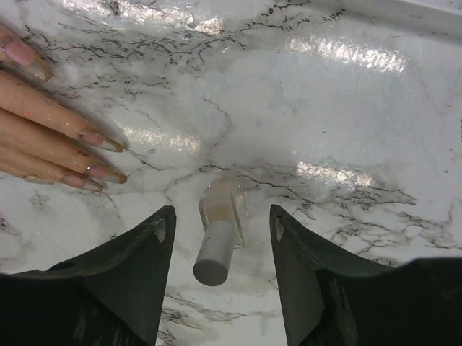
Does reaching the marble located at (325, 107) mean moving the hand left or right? right
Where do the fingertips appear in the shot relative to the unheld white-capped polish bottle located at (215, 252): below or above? above
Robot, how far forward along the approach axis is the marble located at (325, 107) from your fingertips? 0.050 m
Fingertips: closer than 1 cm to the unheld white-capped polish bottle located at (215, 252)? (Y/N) N
